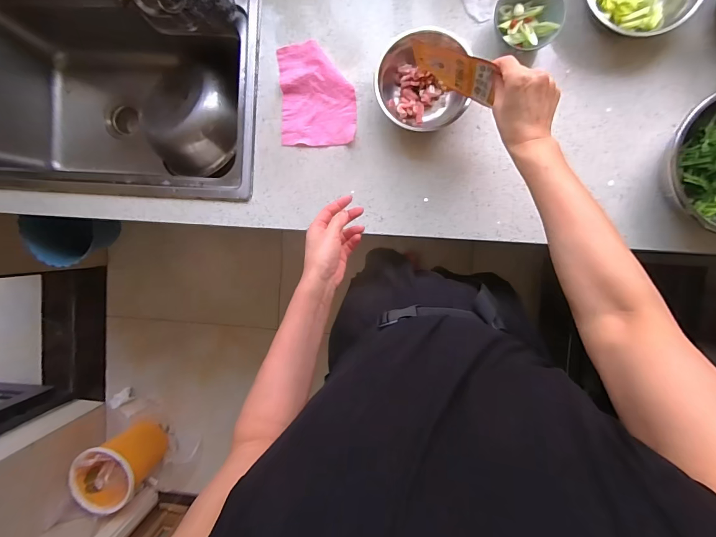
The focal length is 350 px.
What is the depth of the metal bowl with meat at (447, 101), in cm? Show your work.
Opposite edges: (422, 26), (422, 132)
Real size ≈ 18.4 cm
Size in pixels = 132 − 26 = 106 px
Depth = focal length × real size ÷ size in pixels = 350 × 18.4 ÷ 106 = 60.8 cm
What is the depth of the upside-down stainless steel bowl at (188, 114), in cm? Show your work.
Opposite edges: (188, 64), (188, 176)
Real size ≈ 24.7 cm
Size in pixels = 176 − 64 = 112 px
Depth = focal length × real size ÷ size in pixels = 350 × 24.7 ÷ 112 = 77.2 cm
